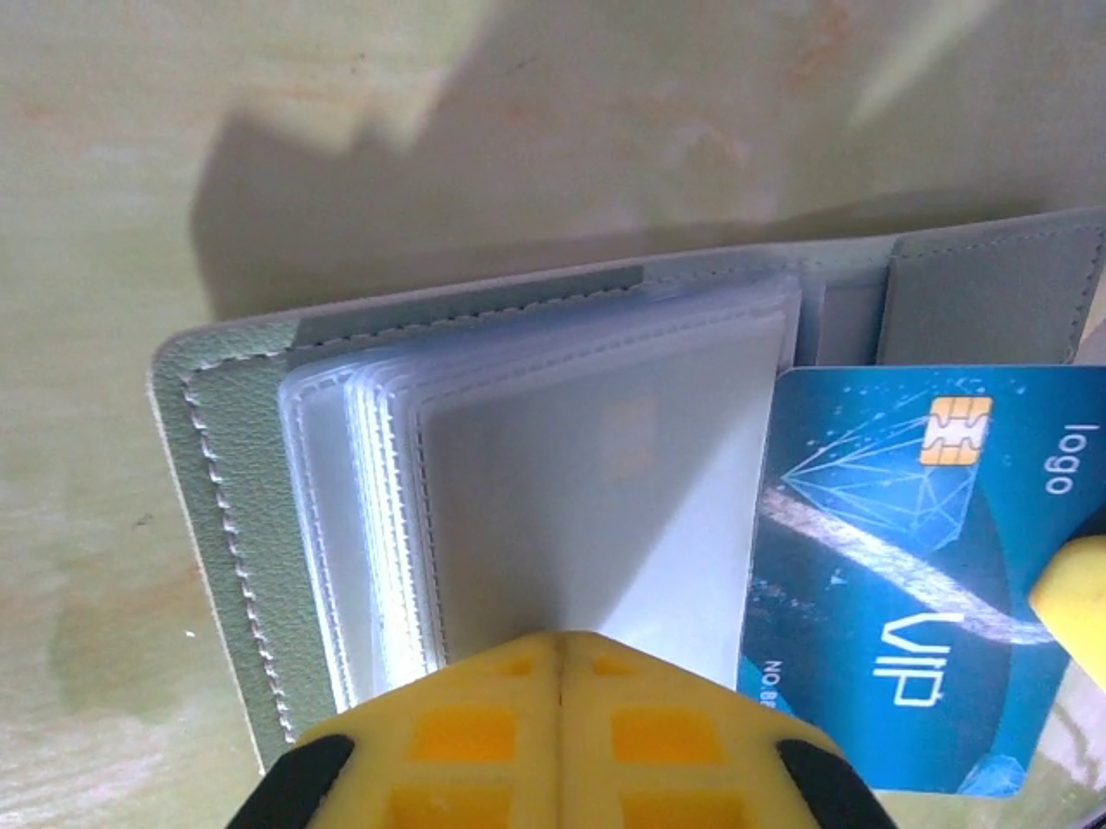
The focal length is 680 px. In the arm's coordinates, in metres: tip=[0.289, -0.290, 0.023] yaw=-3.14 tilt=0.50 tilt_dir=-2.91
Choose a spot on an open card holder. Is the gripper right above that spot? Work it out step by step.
Open card holder: at (216, 518)
Spot straight below the gripper: (560, 626)
Offset right in the image: about -0.040 m
Offset up in the image: about 0.027 m
Image right, in the arm's axes = (cos(yaw), sin(yaw)) = (cos(-3.14), sin(-3.14)) = (-1.000, -0.002)
Image up, in the arm's axes = (-sin(yaw), cos(yaw)) = (0.002, -1.000)
Move = offset right * image right + offset up * image up = -0.040 * (-1.000, -0.002) + 0.027 * (0.002, -1.000) = (0.040, -0.027) m
New position = tip + move = (0.289, -0.290) + (0.040, -0.027) = (0.329, -0.317) m
Distance to move = sqrt(0.040^2 + (-0.027)^2) = 0.048 m
Lined up (within 0.02 m)? 0.048 >= 0.02, so no
